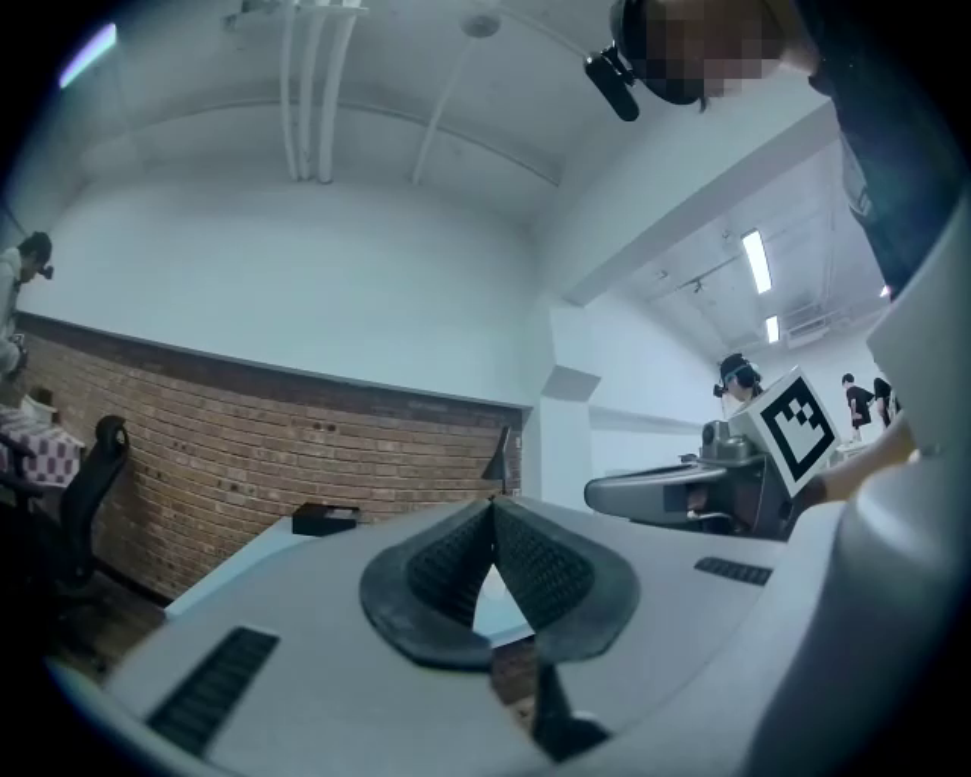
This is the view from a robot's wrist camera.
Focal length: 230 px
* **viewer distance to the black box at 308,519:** 666 mm
